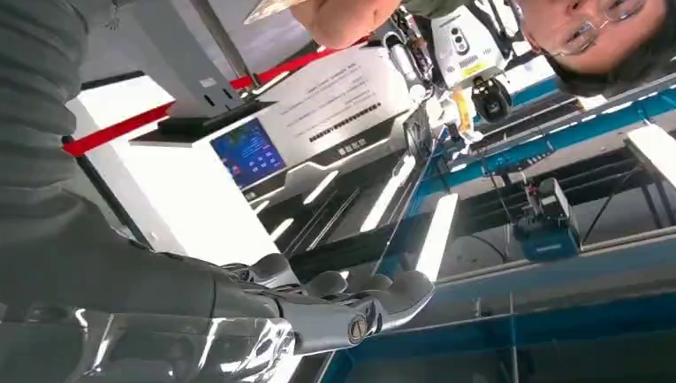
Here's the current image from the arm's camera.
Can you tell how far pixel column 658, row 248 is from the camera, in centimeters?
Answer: It's 193.2 cm away.
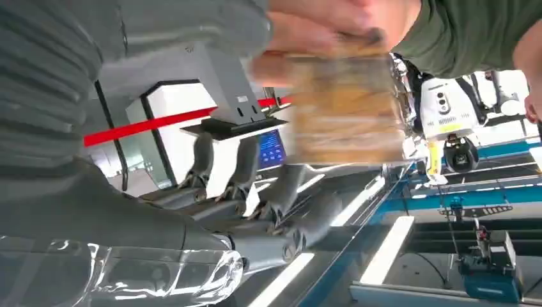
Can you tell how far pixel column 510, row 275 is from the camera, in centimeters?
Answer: It's 159.6 cm away.
